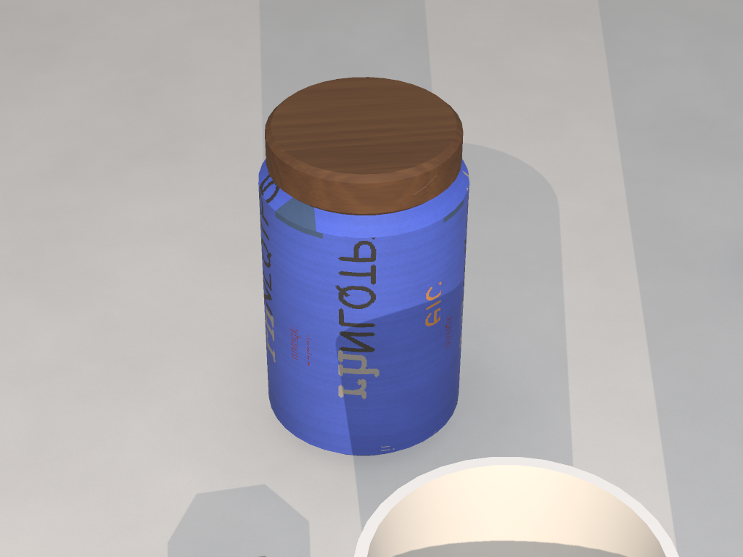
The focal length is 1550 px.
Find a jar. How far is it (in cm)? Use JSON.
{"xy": [363, 263], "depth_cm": 47.7}
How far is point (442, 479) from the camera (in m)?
0.379
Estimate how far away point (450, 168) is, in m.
0.478
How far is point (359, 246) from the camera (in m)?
0.473
